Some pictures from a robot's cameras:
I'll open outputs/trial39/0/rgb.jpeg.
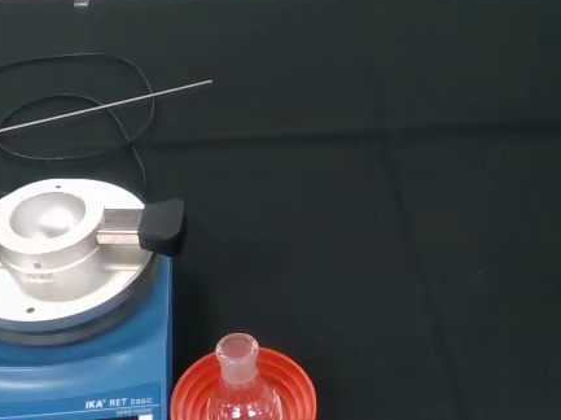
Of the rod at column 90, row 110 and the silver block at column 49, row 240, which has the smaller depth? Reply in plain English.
From the camera's viewpoint, the closer of the rod at column 90, row 110 and the silver block at column 49, row 240 is the silver block.
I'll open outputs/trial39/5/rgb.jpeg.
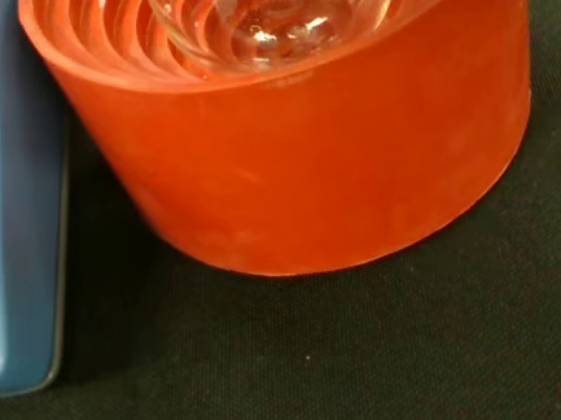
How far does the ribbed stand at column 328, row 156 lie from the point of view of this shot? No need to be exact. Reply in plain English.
Measured from the camera, the ribbed stand at column 328, row 156 is 5 inches away.
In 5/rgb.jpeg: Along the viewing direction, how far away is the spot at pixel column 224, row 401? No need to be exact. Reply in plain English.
The spot at pixel column 224, row 401 is at a depth of 6 inches.
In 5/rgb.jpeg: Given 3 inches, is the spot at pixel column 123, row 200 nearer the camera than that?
No
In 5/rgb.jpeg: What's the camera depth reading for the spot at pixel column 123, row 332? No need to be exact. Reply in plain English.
In camera coordinates, the spot at pixel column 123, row 332 has a depth of 6 inches.
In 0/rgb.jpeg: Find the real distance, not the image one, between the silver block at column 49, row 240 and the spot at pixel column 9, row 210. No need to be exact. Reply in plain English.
Taking depth into account, the silver block at column 49, row 240 and the spot at pixel column 9, row 210 are 2 inches apart.
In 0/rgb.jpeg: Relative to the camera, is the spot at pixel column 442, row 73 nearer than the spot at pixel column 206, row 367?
No
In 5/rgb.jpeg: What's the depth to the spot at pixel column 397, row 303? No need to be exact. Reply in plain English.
In camera coordinates, the spot at pixel column 397, row 303 has a depth of 6 inches.
